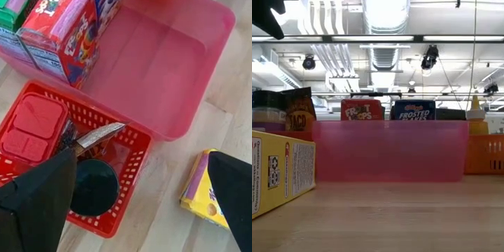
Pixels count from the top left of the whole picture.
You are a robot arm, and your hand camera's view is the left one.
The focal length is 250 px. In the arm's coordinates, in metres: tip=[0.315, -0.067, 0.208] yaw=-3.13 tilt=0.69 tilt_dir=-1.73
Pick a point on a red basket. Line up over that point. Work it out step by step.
Red basket: at (129, 159)
Going straight down, the gripper lands at: (118, 178)
Gap right in the picture ≈ 0.025 m
Gap up in the picture ≈ 0.033 m
Picture right, in the arm's axes = (cos(yaw), sin(yaw)) = (cos(-3.13), sin(-3.13)) = (-1.000, -0.012)
Picture up, in the arm's axes = (-sin(yaw), cos(yaw)) = (0.012, -1.000)
Move = gap right × picture right + gap up × picture up = 0.025 × (-1.000, -0.012) + 0.033 × (0.012, -1.000) = (-0.025, -0.033) m
New position = tip + move = (0.315, -0.067) + (-0.025, -0.033) = (0.290, -0.100) m
Distance to move = √((-0.025)² + (-0.033)²) = 0.041 m
Lined up to begin with (within 0.02 m)? 0.041 ≥ 0.02, so no
